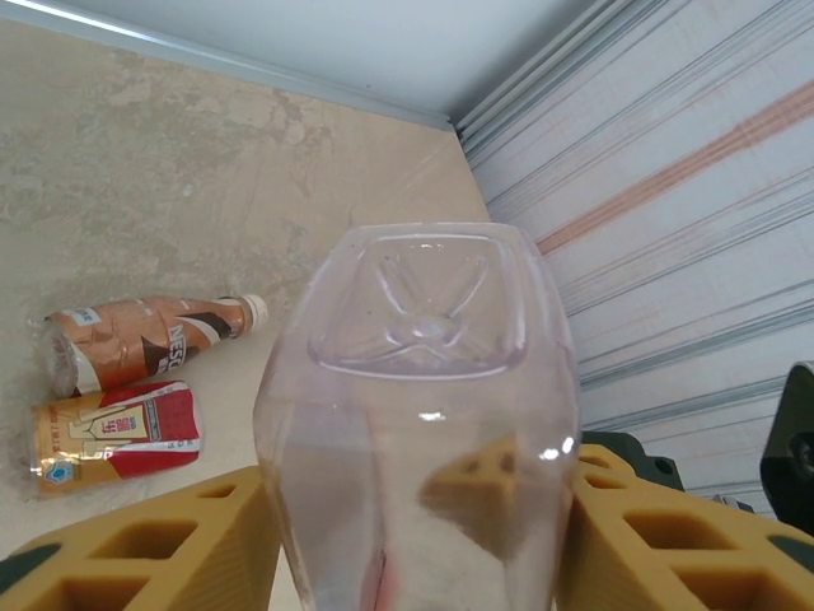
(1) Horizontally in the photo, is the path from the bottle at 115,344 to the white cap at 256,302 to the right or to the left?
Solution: Right.
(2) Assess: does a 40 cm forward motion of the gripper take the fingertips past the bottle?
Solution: Yes.
